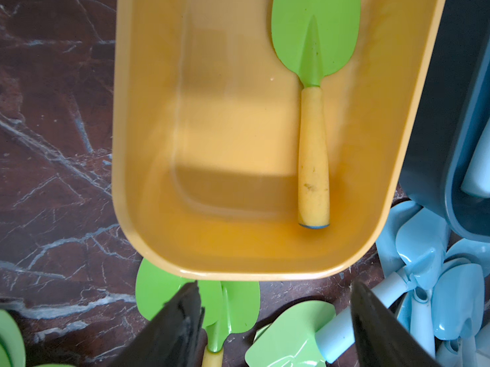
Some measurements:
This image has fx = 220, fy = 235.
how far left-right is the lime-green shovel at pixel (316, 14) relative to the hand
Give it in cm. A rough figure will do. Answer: 3 right
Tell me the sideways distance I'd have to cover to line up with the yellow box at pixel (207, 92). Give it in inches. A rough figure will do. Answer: 2 left
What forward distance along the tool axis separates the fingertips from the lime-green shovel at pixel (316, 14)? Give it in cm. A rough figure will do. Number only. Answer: 13
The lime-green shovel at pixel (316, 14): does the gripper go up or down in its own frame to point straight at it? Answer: up
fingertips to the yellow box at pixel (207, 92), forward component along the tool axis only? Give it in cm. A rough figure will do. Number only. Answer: 11
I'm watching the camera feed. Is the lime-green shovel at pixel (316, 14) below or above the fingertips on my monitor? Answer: above
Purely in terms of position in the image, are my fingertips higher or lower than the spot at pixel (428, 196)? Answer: lower
